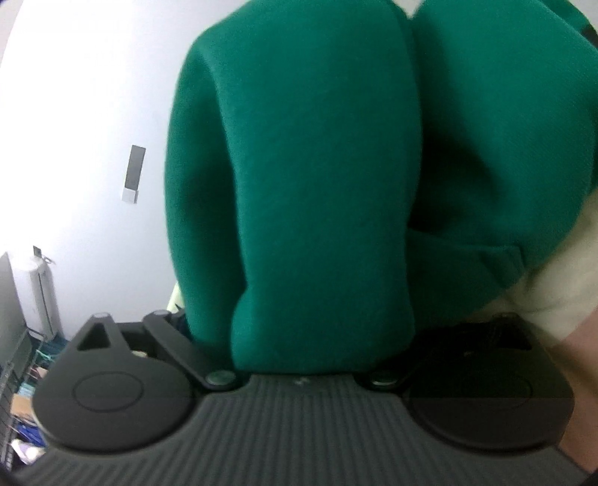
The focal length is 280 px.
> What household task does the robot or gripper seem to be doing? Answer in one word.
Laundry
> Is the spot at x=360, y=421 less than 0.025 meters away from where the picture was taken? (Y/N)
N
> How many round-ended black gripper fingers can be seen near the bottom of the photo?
There are two black gripper fingers.
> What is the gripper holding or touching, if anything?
The gripper is holding or touching a piece of soft green fabric.
